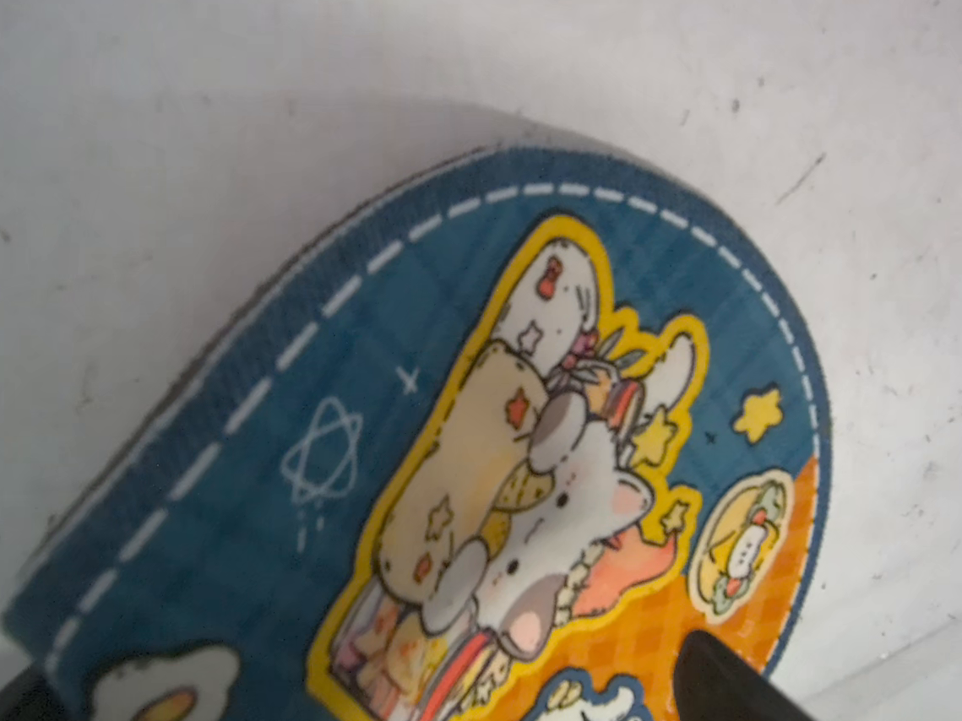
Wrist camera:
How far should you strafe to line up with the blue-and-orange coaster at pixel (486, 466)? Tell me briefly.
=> About 1.5 centimetres right.
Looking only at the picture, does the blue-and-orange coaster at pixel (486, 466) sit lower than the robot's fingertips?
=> No.
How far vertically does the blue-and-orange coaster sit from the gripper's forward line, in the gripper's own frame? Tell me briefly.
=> That's 2.4 centimetres up, gripper frame.
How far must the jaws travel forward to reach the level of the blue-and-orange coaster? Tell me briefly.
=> Still 1.8 centimetres.
